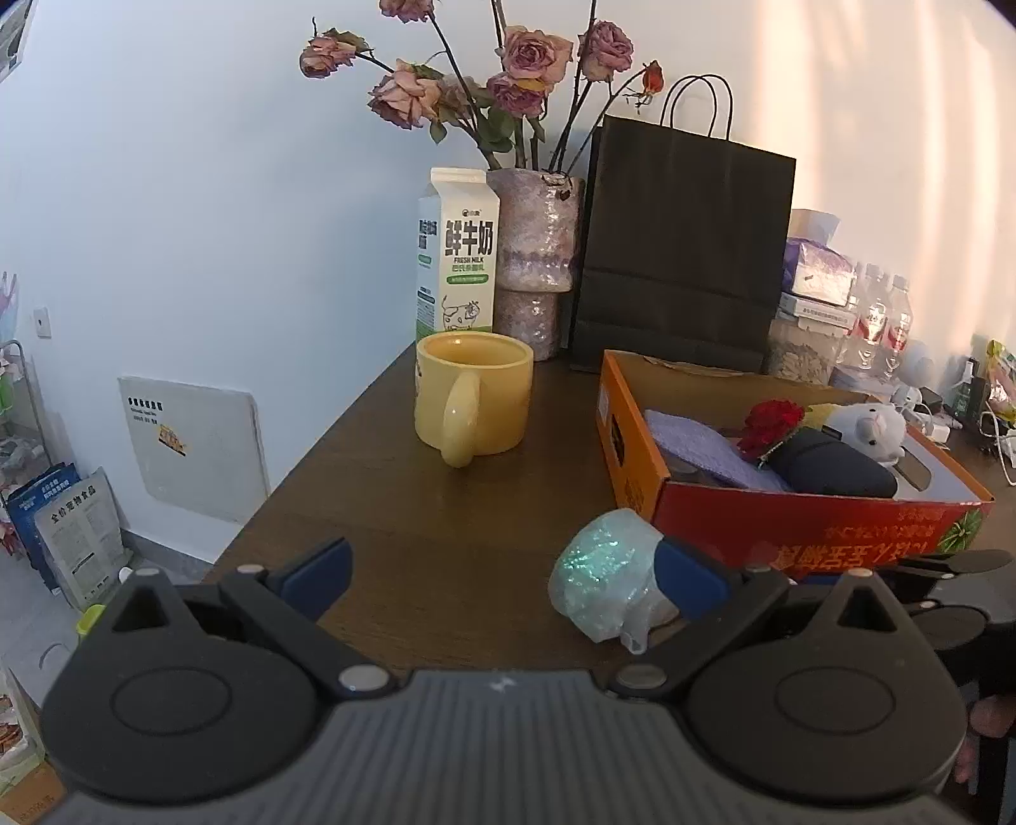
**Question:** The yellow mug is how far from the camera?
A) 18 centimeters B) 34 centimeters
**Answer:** B

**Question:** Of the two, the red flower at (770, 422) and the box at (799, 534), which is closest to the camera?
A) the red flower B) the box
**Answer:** B

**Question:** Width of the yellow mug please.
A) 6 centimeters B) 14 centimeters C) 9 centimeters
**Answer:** C

